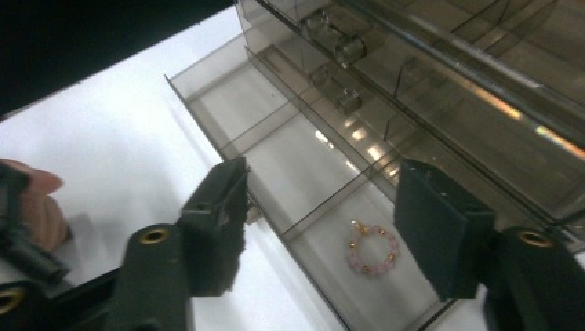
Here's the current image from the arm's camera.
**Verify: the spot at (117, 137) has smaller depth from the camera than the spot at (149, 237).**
No

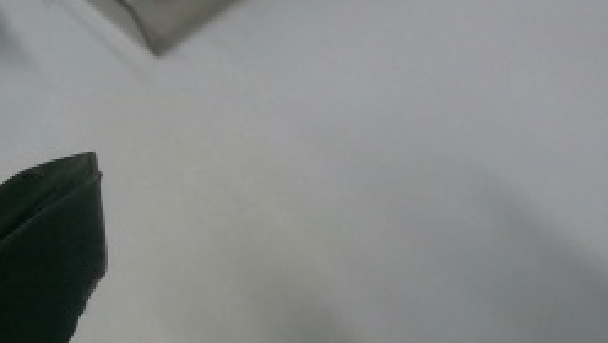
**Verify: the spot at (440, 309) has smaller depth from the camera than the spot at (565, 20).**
Yes

